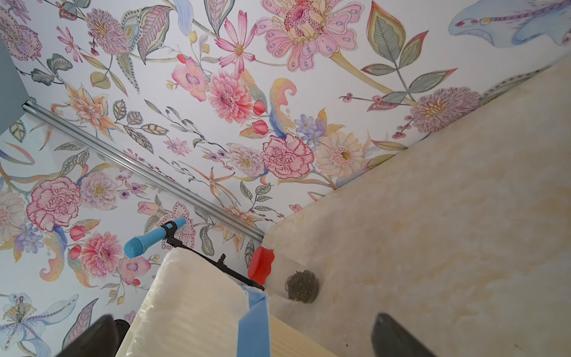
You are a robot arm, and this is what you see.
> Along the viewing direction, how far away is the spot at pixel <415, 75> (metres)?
It's about 0.428 m away.
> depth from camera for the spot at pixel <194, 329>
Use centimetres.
18.1 cm.
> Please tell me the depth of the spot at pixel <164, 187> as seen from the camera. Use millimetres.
Its depth is about 923 mm.
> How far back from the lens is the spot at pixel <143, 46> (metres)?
The camera is 0.509 m from the spot at pixel <143, 46>.
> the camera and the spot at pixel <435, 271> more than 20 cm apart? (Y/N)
Y
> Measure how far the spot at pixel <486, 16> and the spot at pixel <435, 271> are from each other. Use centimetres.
Close to 29.4 cm.
